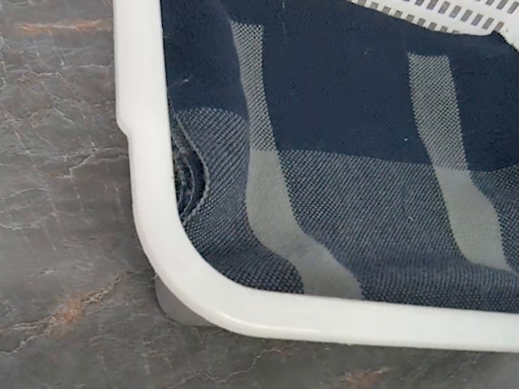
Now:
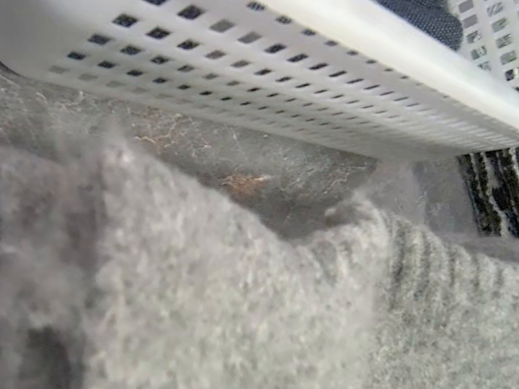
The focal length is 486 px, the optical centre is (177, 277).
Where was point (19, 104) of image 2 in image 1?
[180, 338]
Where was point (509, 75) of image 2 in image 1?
out of view
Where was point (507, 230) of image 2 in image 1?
out of view
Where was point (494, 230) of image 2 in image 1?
out of view
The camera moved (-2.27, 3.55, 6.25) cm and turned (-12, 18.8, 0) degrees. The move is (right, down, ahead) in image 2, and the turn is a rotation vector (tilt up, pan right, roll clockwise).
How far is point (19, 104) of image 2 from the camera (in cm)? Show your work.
Match in image 1: (180, 338)
Lens distortion: small, but non-square pixels can throw off triangulation
Depth by eye ≈ 17.0 cm
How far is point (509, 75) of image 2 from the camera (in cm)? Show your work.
Match in image 1: out of view, so can't triangulate
Depth by eye ≈ 30.1 cm
